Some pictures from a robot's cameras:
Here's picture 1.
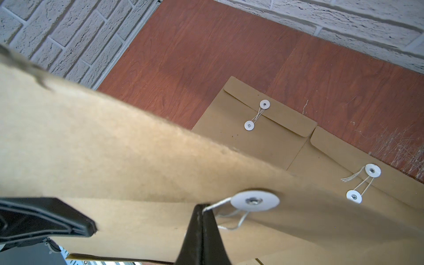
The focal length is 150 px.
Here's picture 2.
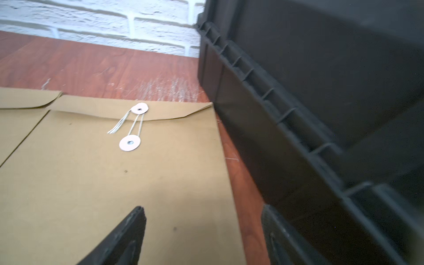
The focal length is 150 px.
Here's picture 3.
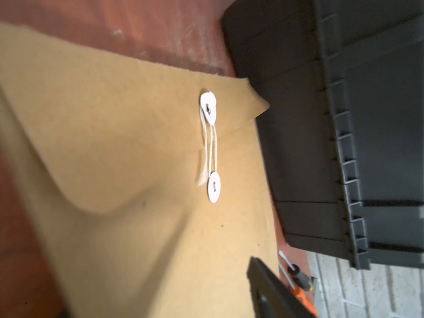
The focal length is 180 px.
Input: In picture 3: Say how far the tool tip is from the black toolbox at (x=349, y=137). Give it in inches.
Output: 8.8 inches
